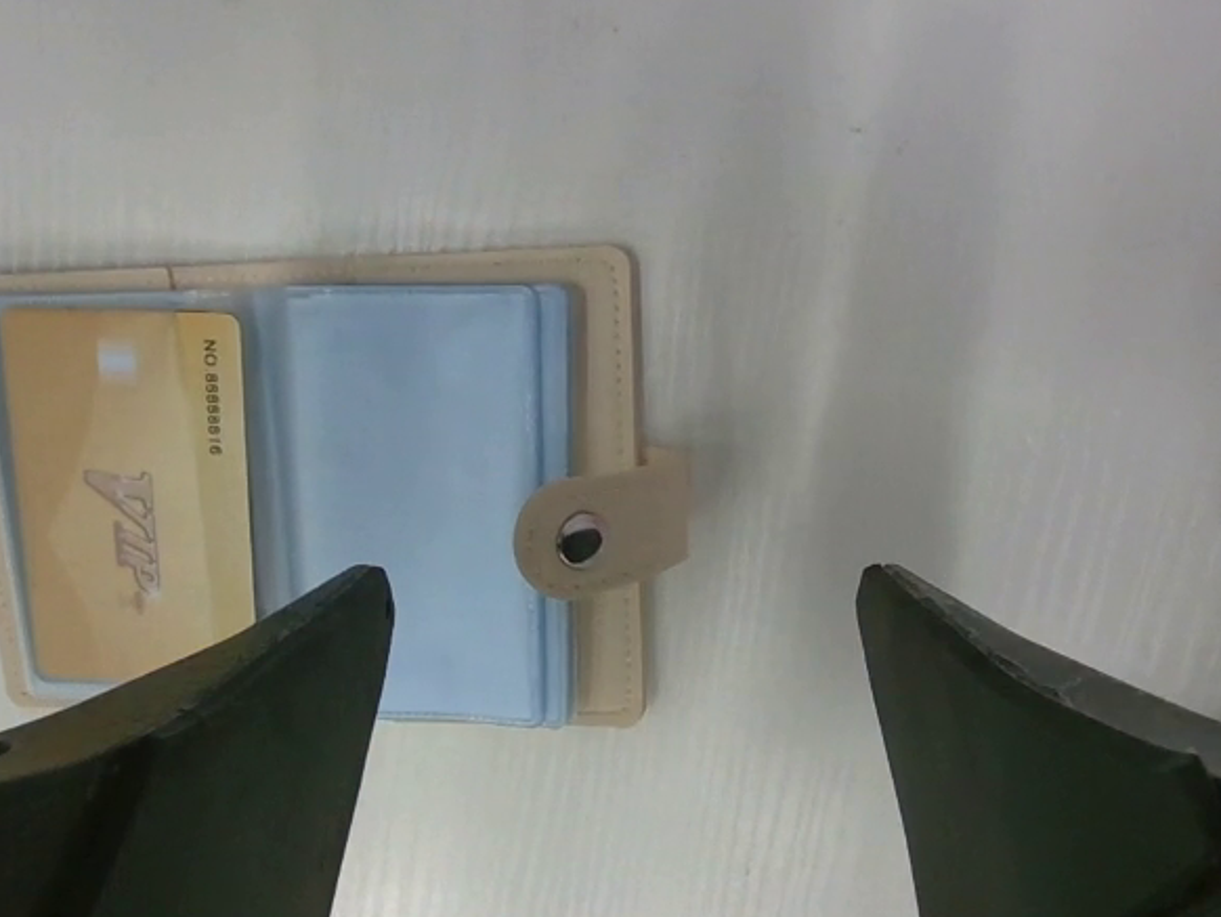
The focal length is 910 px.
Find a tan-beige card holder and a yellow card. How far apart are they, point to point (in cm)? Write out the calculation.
Tan-beige card holder: pixel (588, 517), depth ≈ 19.1 cm
Yellow card: pixel (126, 401), depth ≈ 20.1 cm
Offset across the image ≈ 10.7 cm
Depth offset = 20.1 - 19.1 = 1.0 cm
Distance = √(offset across the image² + depth offset²) = √(10.7² + 1.0²) = 10.7 cm
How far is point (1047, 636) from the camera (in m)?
0.194
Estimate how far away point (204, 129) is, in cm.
19.5
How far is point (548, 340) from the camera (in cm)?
19.4
